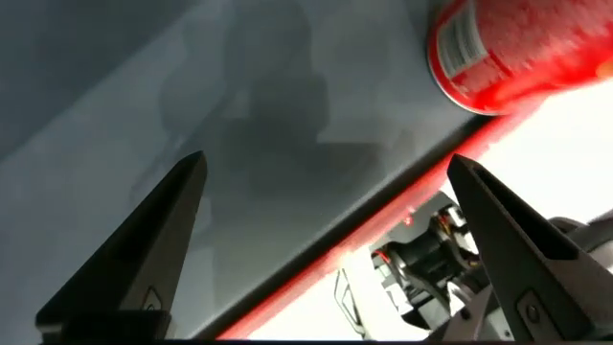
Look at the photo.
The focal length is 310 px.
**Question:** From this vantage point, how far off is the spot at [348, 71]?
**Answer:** 17.2 centimeters.

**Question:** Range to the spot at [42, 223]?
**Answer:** 17.5 centimeters.

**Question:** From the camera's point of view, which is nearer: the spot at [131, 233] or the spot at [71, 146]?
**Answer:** The spot at [131, 233].

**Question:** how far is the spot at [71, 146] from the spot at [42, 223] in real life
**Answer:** 4.6 centimeters.

